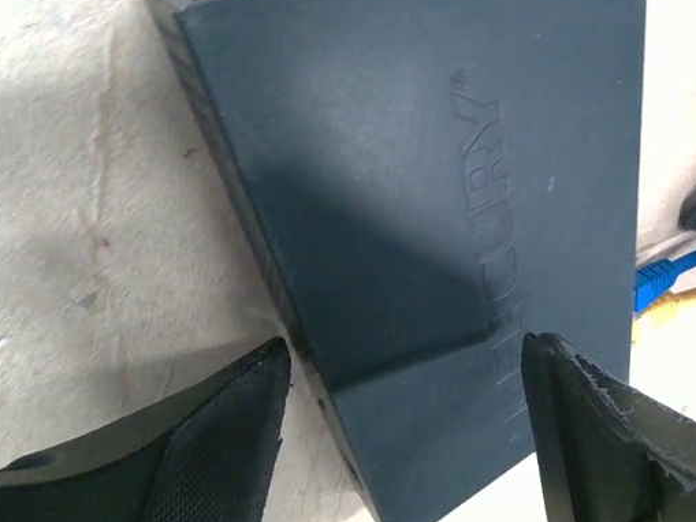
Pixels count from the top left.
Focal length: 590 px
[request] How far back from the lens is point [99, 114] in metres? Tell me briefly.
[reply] It's about 0.114 m away.
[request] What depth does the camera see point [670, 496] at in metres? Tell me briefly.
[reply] Roughly 0.063 m.
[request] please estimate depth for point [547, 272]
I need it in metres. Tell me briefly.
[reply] The camera is 0.149 m from point [547, 272].
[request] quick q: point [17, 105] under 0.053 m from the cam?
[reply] No
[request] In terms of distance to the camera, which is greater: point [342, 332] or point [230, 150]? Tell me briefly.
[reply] I'd go with point [342, 332].
